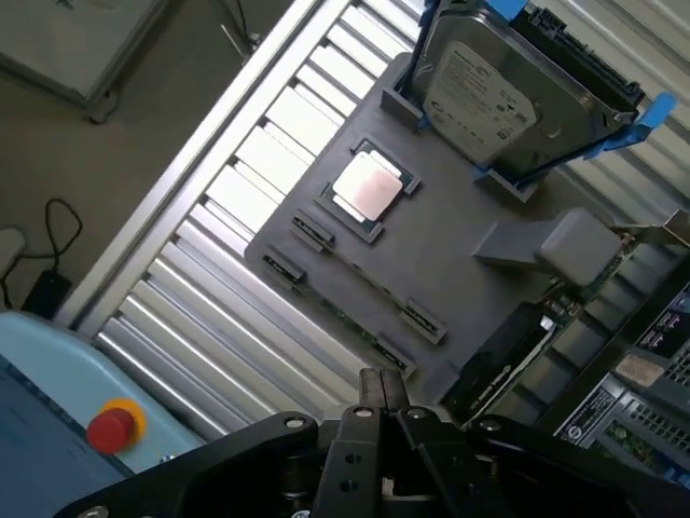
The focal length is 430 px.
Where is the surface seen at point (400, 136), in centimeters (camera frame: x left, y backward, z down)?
(-4.4, -32.9, -9.9)

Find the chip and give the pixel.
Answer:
[369, 187]

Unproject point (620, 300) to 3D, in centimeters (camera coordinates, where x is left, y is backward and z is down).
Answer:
(-22.2, -33.7, 2.9)

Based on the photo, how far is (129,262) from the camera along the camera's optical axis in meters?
0.352

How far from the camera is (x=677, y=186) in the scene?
331 millimetres

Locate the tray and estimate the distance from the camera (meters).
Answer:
(453, 260), 0.332 meters

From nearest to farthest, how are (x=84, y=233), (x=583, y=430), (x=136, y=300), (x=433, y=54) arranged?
1. (x=433, y=54)
2. (x=583, y=430)
3. (x=136, y=300)
4. (x=84, y=233)

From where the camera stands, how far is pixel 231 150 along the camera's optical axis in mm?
343

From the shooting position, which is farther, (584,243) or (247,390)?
(247,390)

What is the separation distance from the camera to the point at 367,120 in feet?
1.082

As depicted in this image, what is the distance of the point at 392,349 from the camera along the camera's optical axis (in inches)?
12.54

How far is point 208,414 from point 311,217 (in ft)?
0.610

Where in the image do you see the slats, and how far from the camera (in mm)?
[253, 178], 346 mm

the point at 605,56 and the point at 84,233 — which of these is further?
the point at 84,233

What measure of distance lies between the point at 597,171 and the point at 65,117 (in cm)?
137.2

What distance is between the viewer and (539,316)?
263mm

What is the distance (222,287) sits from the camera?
0.349m

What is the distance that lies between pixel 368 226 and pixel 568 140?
0.149 meters

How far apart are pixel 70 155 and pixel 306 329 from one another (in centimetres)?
120.3

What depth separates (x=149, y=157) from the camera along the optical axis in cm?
119.5
